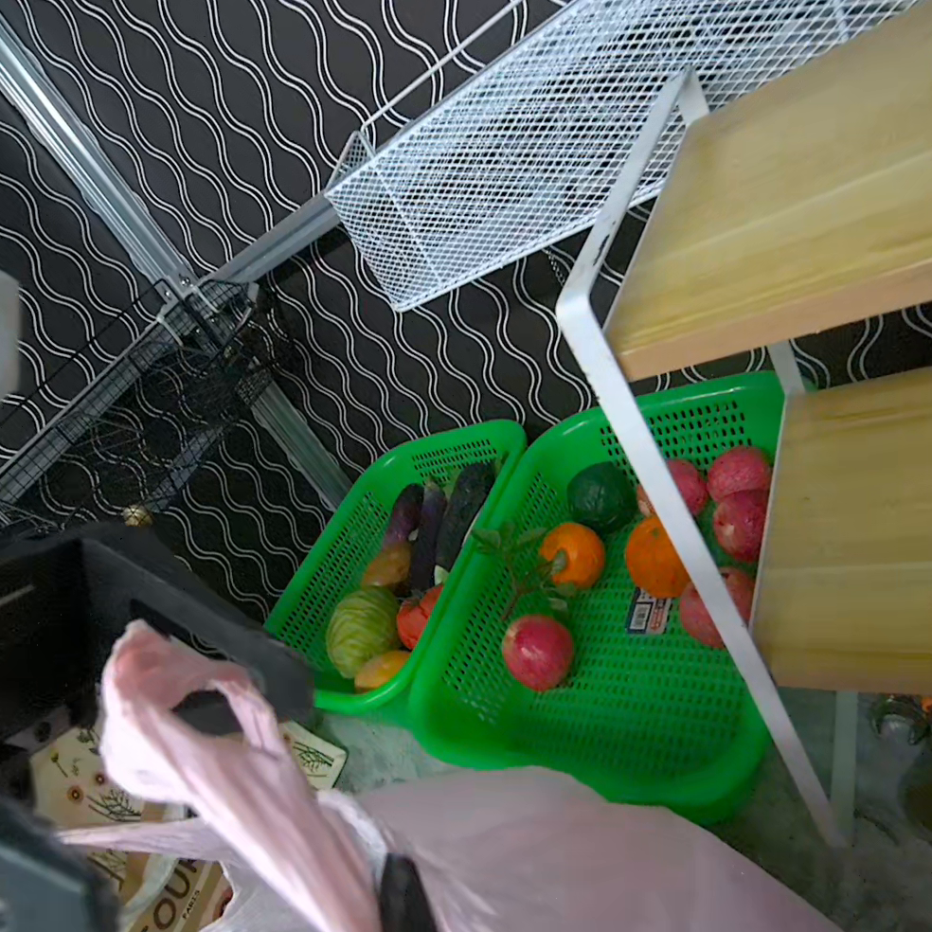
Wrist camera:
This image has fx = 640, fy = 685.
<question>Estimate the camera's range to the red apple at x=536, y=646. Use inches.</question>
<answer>21.1 inches</answer>
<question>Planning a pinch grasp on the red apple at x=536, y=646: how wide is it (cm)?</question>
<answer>5.9 centimetres</answer>
